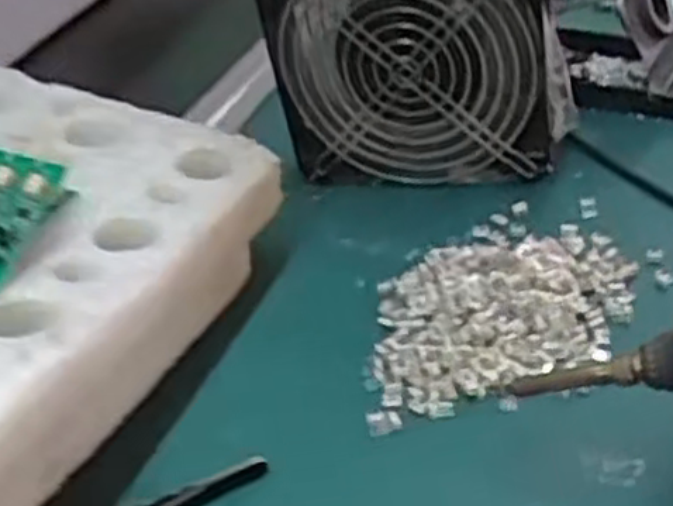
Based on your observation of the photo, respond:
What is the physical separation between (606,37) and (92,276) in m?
0.40

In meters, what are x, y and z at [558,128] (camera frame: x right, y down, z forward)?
(0.127, -0.071, 0.552)

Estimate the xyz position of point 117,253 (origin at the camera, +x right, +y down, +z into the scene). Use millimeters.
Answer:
(-90, 1, 436)

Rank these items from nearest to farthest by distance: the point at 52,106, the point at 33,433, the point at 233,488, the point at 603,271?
the point at 33,433, the point at 233,488, the point at 603,271, the point at 52,106

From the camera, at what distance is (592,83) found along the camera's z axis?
2.081ft

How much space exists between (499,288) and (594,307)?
4.8 centimetres

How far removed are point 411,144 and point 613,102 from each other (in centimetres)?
14.9

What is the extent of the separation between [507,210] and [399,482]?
0.20 metres

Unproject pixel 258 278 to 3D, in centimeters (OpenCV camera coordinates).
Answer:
(-4.0, 1.4, 53.1)

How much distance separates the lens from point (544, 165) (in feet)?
1.82

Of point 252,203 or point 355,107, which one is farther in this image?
point 355,107

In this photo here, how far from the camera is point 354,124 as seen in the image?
0.56 meters

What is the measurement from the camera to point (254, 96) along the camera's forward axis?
693 millimetres

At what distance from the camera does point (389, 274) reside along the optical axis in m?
0.52

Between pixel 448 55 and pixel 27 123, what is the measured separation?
21.2 centimetres

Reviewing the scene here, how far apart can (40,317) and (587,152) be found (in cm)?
31.8

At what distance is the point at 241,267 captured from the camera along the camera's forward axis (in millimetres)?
513

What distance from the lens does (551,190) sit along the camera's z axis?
21.61 inches

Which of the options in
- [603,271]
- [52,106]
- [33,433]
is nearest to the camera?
[33,433]

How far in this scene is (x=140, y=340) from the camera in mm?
422

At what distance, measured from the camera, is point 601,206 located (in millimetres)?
527

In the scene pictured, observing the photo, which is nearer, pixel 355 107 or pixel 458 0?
pixel 458 0
